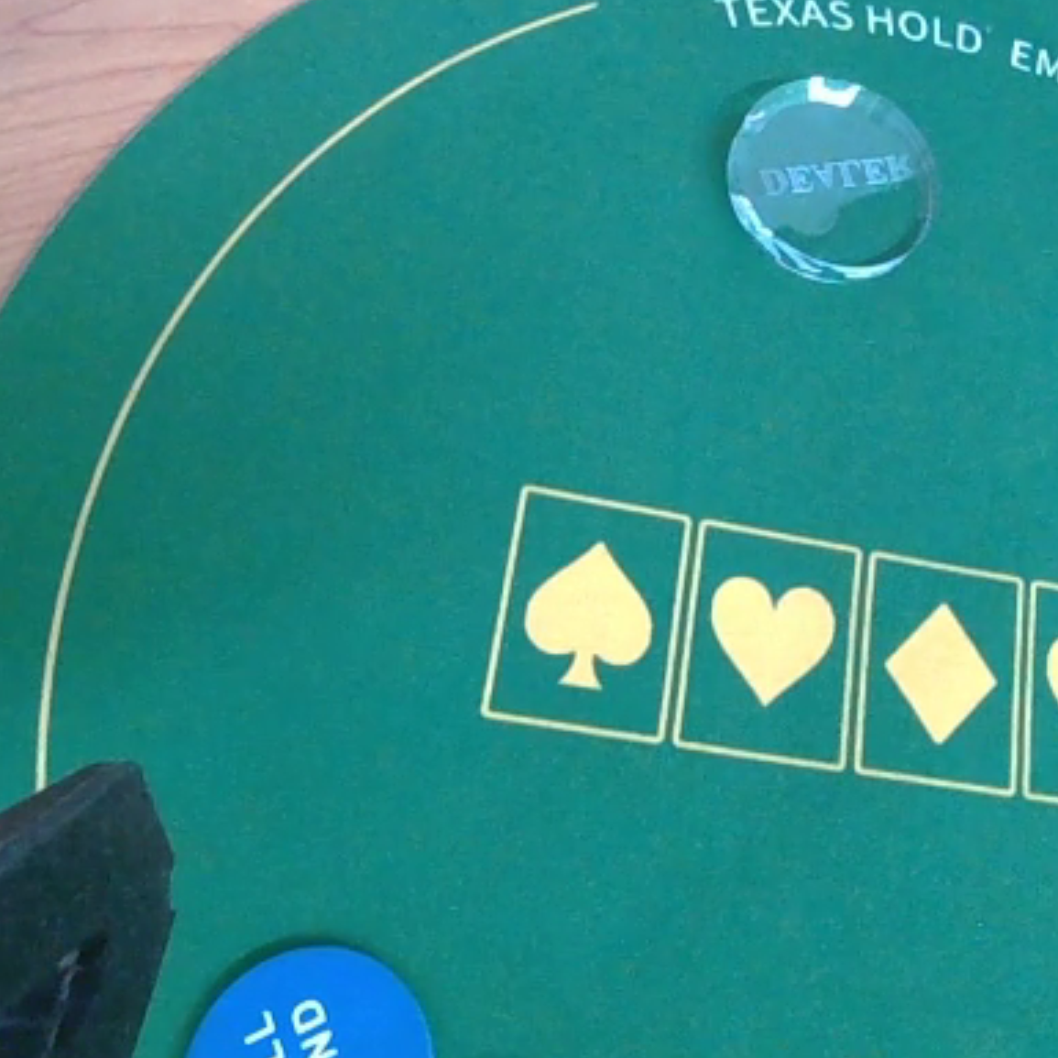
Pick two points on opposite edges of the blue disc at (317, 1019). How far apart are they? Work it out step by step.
Physical size ≈ 4.3 cm
Edges: (204, 1019), (424, 1019)
Size in pixels = 424 - 204 = 220 px
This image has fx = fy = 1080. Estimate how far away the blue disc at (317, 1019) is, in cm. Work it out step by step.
Depth = focal length * physical size / size in pixels = 1080 * 4.3 / 220 = 21.1 cm
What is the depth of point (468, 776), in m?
0.241
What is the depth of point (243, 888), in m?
0.225
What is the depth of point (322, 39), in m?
0.288
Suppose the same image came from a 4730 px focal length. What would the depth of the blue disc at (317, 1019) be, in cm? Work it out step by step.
Depth = focal length * physical size / size in pixels = 4730 * 4.3 / 220 = 92.5 cm
